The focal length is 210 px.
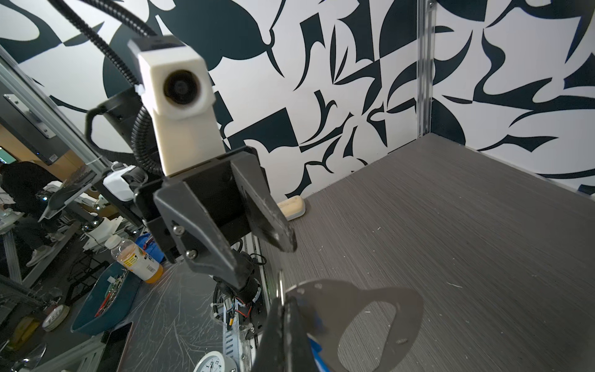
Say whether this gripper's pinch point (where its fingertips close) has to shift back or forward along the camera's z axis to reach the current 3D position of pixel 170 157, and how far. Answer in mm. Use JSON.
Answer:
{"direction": "forward", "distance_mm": 57}

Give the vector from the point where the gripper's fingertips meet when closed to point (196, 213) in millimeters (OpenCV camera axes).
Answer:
(-55, -36, 38)

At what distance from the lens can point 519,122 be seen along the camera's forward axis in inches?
20.38

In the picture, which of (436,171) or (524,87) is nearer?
(524,87)

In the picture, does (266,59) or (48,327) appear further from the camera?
(48,327)

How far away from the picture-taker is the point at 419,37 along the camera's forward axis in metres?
0.644

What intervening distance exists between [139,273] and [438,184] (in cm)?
96.5

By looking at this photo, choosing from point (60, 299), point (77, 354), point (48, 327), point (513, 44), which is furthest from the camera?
point (60, 299)

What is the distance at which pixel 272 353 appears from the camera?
0.064 meters

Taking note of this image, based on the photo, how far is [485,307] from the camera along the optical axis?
0.367 meters

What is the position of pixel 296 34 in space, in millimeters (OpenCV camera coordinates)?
(35, -395, 570)

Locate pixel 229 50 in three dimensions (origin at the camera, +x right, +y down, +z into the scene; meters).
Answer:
(-0.145, -0.342, 0.550)

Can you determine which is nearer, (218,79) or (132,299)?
(218,79)

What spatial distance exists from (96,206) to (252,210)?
49.35 inches

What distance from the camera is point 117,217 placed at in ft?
3.924

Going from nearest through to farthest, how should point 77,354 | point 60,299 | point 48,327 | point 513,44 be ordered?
1. point 513,44
2. point 77,354
3. point 48,327
4. point 60,299

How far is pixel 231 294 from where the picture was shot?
481 millimetres

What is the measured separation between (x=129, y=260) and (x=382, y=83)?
98.6 centimetres

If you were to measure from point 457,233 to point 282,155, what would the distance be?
524 mm

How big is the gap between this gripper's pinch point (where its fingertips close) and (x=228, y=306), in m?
0.490

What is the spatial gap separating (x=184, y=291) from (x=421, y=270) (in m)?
0.652

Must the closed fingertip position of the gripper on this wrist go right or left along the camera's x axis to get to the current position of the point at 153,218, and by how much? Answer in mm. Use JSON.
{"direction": "left", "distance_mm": 99}

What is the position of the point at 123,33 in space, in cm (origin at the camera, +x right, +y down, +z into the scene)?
(-37.4, -34.0, 48.7)

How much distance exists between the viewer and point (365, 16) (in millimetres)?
589

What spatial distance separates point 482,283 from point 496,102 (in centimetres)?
45.0

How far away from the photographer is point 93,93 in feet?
1.730

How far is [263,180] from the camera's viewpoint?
151 mm
